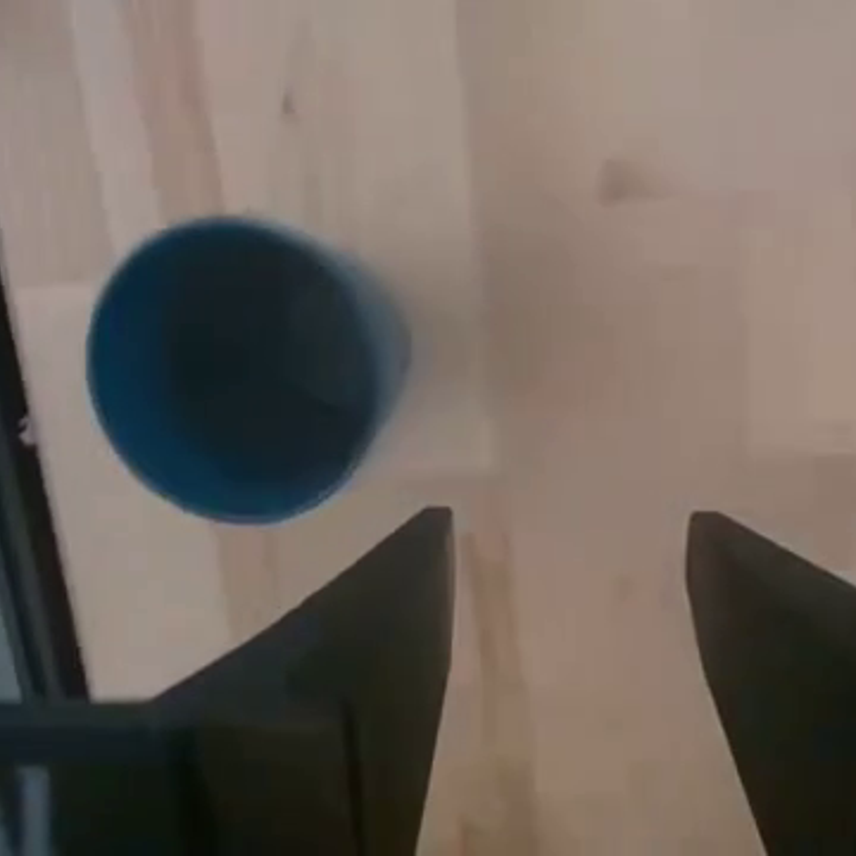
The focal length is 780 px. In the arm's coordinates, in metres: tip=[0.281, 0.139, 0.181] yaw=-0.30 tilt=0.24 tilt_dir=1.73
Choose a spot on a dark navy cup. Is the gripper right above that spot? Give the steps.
Dark navy cup: at (248, 343)
Going straight down, the gripper lands at: (590, 406)
Offset right in the picture ≈ -0.123 m
Offset up in the picture ≈ 0.024 m
Picture right, in the arm's axes = (cos(yaw), sin(yaw)) = (cos(-0.30), sin(-0.30)) = (0.955, -0.296)
Picture up, in the arm's axes = (-sin(yaw), cos(yaw)) = (0.296, 0.955)
Move = offset right * picture right + offset up * picture up = -0.123 * (0.955, -0.296) + 0.024 * (0.296, 0.955) = (-0.110, 0.059) m
Goal = tip + move = (0.281, 0.139) + (-0.110, 0.059) = (0.171, 0.198) m
Length of the move = sqrt((-0.110)^2 + 0.059^2) = 0.125 m
Lined up (within 0.02 m)? 0.125 >= 0.02, so no
